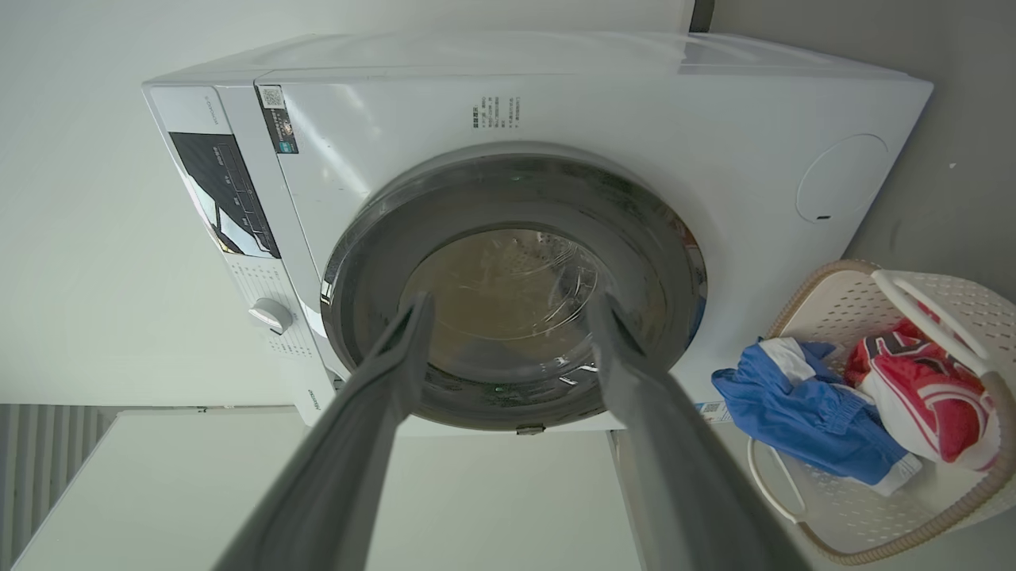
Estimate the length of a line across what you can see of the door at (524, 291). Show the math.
Real size: about 44.5 cm
Endpoints: (323, 279), (698, 303)
Size in pixels = sqrt((698 - 323)^2 + (303 - 279)^2) = 376 px
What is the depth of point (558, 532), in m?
1.286
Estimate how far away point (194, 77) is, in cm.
38.3
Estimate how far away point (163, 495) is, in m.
1.747
